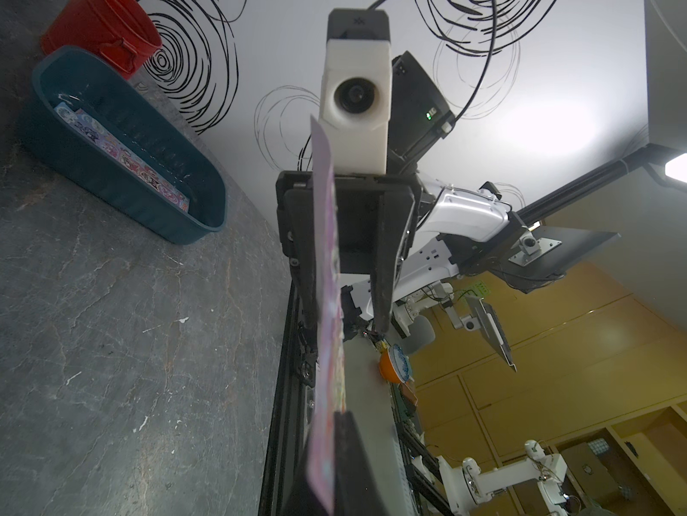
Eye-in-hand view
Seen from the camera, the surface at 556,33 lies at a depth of 647 mm.
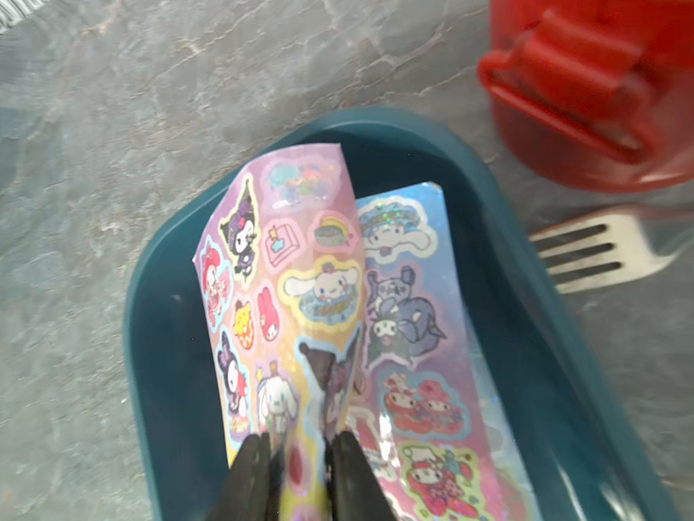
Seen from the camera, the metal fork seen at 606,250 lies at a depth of 155 mm.
